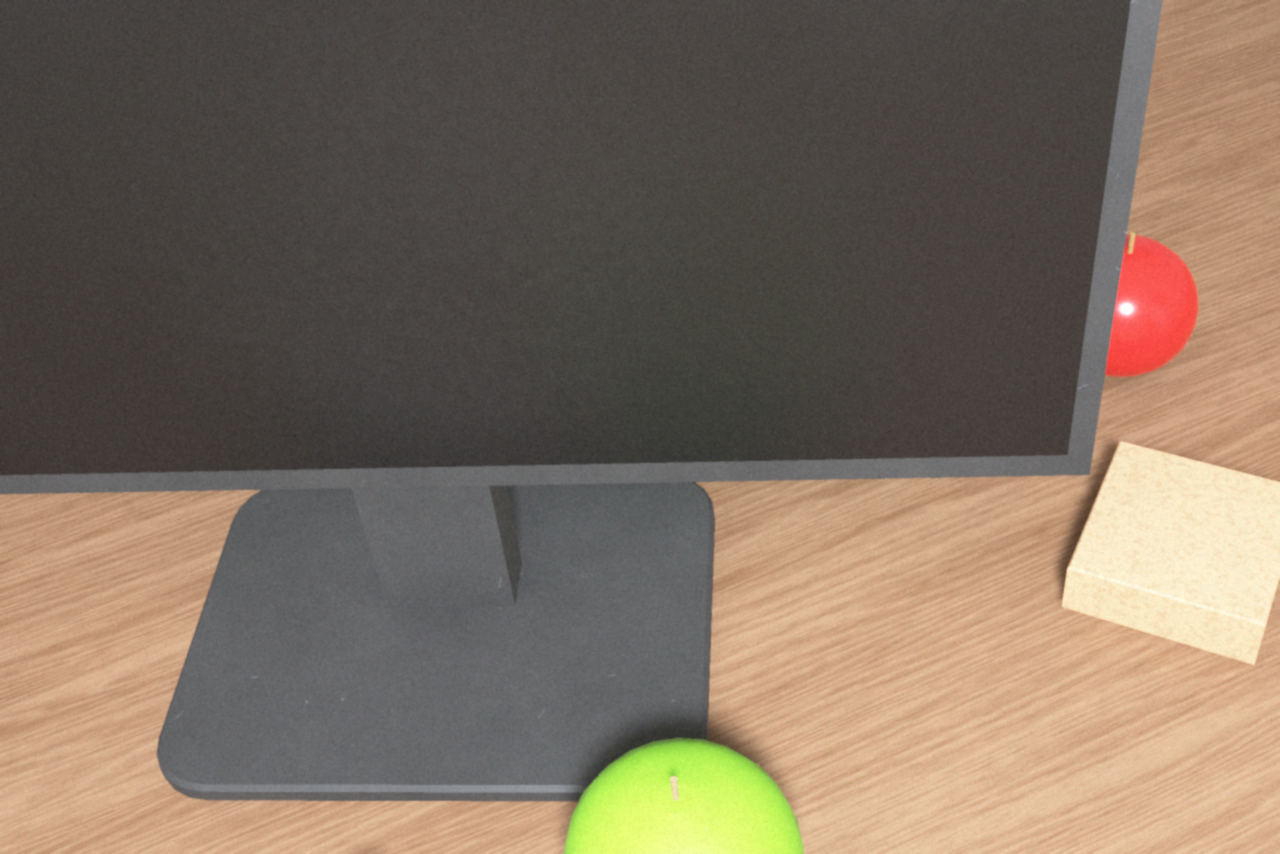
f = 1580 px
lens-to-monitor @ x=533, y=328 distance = 21.5 in
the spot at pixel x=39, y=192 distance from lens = 20.4 in
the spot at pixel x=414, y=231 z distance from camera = 20.5 in
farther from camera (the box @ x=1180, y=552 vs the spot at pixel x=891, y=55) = the box @ x=1180, y=552
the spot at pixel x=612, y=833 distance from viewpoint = 20.1 in
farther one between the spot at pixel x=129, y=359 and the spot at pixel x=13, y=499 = the spot at pixel x=13, y=499
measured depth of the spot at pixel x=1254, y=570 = 24.6 in
